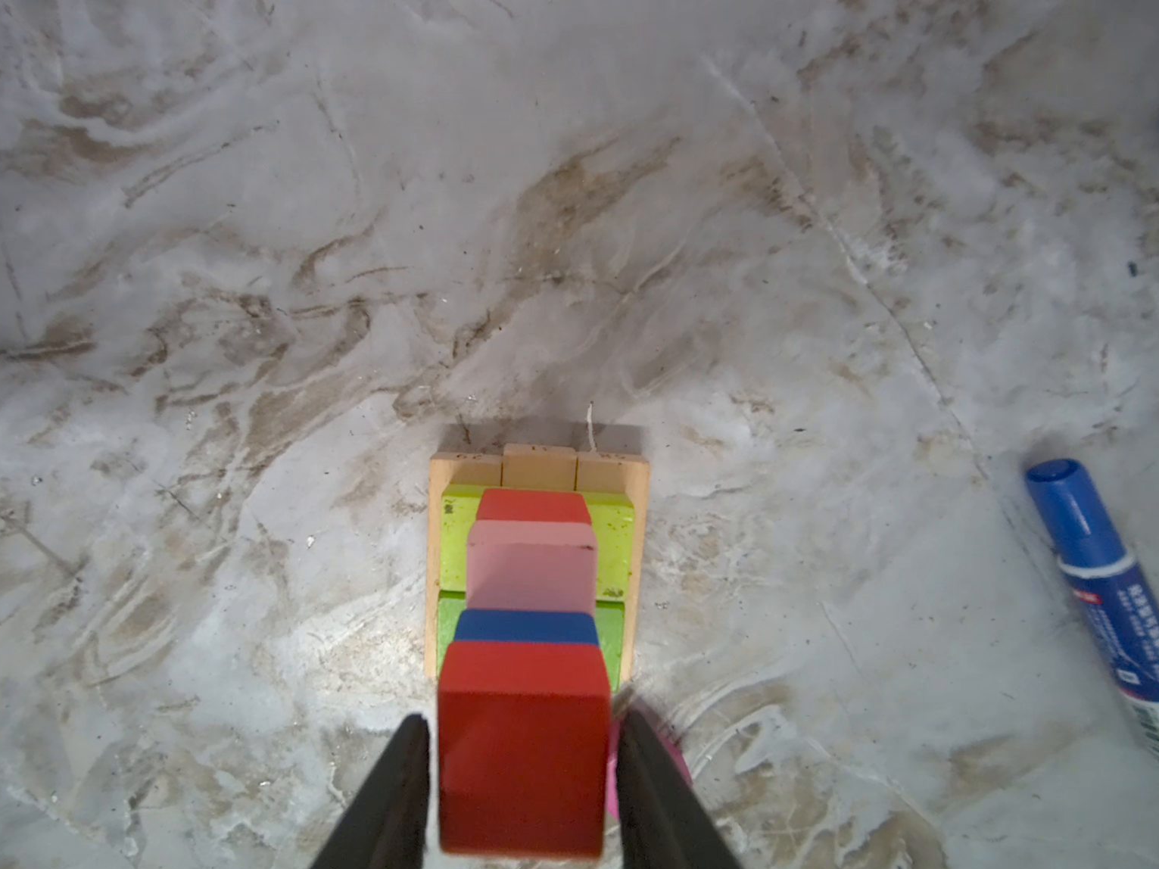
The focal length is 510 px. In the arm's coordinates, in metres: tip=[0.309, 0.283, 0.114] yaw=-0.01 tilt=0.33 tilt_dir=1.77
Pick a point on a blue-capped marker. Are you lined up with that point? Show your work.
Blue-capped marker: at (1107, 584)
Where the gripper would land: (518, 743)
Offset right in the picture ≈ 0.192 m
Offset up in the picture ≈ -0.003 m
Picture right, in the arm's axes = (cos(yaw), sin(yaw)) = (cos(-0.01), sin(-0.01)) = (1.000, -0.010)
Picture up, in the arm's axes = (-sin(yaw), cos(yaw)) = (0.010, 1.000)
Move = offset right × picture right + offset up × picture up = 0.192 × (1.000, -0.010) + (-0.003) × (0.010, 1.000) = (0.192, -0.005) m
Goal = tip + move = (0.309, 0.283) + (0.192, -0.005) = (0.501, 0.278) m
Length of the move = √(0.192² + (-0.005)²) = 0.192 m
Lined up (within 0.02 m)? 0.192 ≥ 0.02, so no
